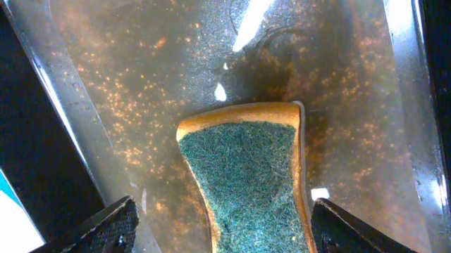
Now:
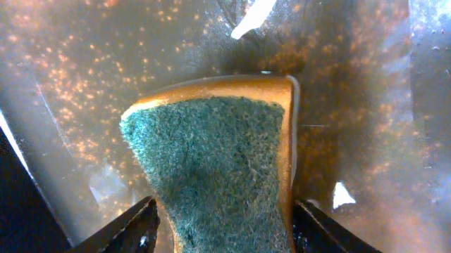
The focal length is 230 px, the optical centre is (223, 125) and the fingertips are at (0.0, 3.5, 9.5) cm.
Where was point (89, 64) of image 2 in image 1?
[139, 90]
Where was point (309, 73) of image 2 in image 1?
[311, 99]
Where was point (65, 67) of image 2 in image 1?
[119, 92]
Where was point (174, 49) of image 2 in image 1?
[207, 79]
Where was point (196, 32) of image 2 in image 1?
[225, 67]
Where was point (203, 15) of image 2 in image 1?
[231, 55]
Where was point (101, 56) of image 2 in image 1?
[149, 84]
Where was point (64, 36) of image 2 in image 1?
[121, 69]
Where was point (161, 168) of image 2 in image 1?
[208, 174]
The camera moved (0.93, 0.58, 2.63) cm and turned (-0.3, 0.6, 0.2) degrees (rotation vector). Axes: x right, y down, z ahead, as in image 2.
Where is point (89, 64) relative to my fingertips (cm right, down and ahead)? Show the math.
In image 1: (139, 90)
Lens distortion: small
With the camera's turn undone = (139, 90) rotated by (0.3, -0.6, -0.2) degrees = (136, 89)
Disparity in x = 136 - 89 = 47 px
Pixels from centre = 136 - 223 = -87 px
Depth = (focal length * move right - pixels from centre * move ahead) / disparity = (230 * 0.93 - (-87) * 2.63) / 47 = (213.9 - (-228.81)) / 47 = 442.71 / 47 = 9.4 cm
Right of the camera = (x - centre x) * depth / focal length = (89 - 223) * 9.4 / 230 = -5.5 cm
Down from the camera = (y - centre y) * depth / focal length = (64 - 125) * 9.4 / 230 = -2.5 cm
From the fingertips = (right, down, depth) - fingertips = (-5.5, -2.5, 9.4) - (0.0, 3.5, 9.5) = (-5.5, -6.0, -0.1) cm
Would the fingertips close on that exact spot? no
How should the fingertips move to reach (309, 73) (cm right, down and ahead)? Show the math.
In image 1: (311, 99)
Lens distortion: small
With the camera's turn undone = (311, 99) rotated by (0.3, -0.6, -0.2) degrees = (308, 98)
Disparity in y = 98 - 73 = 25 px
Pixels from centre = 98 - 125 = -27 px
Depth = (focal length * move down - pixels from centre * move ahead) / disparity = (230 * 0.58 - (-27) * 2.63) / 25 = (133.4 - (-71.01)) / 25 = 204.41 / 25 = 8.2 cm
Right of the camera = (x - centre x) * depth / focal length = (309 - 223) * 8.2 / 230 = 3.1 cm
Down from the camera = (y - centre y) * depth / focal length = (73 - 125) * 8.2 / 230 = -1.9 cm
From the fingertips = (right, down, depth) - fingertips = (3.1, -1.9, 8.2) - (0.0, 3.5, 9.5) = (3.1, -5.4, -1.3) cm
Would the fingertips close on that exact spot? no
